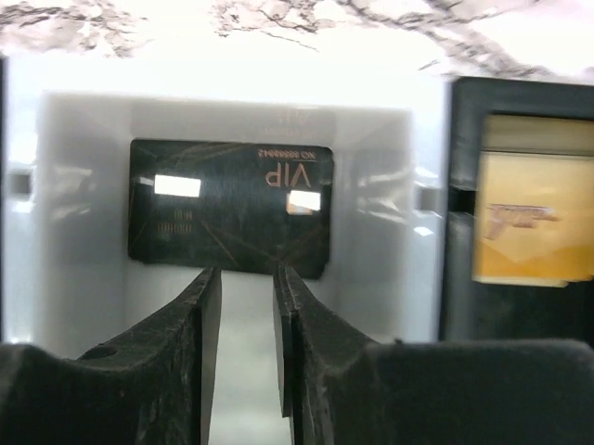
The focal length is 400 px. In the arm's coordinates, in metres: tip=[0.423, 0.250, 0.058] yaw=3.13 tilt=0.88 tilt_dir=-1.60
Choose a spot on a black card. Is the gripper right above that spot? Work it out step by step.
Black card: pixel (230, 207)
Spot straight below the gripper: (249, 265)
Gap right in the picture ~ -0.008 m
Gap up in the picture ~ 0.027 m
Picture right, in the arm's axes = (cos(yaw), sin(yaw)) = (cos(3.13), sin(3.13)) = (-1.000, 0.012)
Picture up, in the arm's axes = (-sin(yaw), cos(yaw)) = (-0.012, -1.000)
Move = gap right * picture right + gap up * picture up = -0.008 * (-1.000, 0.012) + 0.027 * (-0.012, -1.000) = (0.008, -0.027) m
New position = tip + move = (0.423, 0.250) + (0.008, -0.027) = (0.431, 0.223) m
Length of the move = sqrt(0.008**2 + (-0.027)**2) = 0.028 m
Lined up (within 0.02 m)? 0.028 >= 0.02, so no
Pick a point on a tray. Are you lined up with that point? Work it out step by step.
Tray: pixel (23, 205)
Spot straight below the gripper: (249, 265)
Gap right in the picture ~ -0.060 m
Gap up in the picture ~ 0.024 m
Picture right, in the arm's axes = (cos(yaw), sin(yaw)) = (cos(3.13), sin(3.13)) = (-1.000, 0.012)
Picture up, in the arm's axes = (-sin(yaw), cos(yaw)) = (-0.012, -1.000)
Move = gap right * picture right + gap up * picture up = -0.060 * (-1.000, 0.012) + 0.024 * (-0.012, -1.000) = (0.060, -0.025) m
New position = tip + move = (0.423, 0.250) + (0.060, -0.025) = (0.483, 0.225) m
Length of the move = sqrt(0.060**2 + (-0.025)**2) = 0.065 m
Lined up (within 0.02 m)? 0.065 >= 0.02, so no
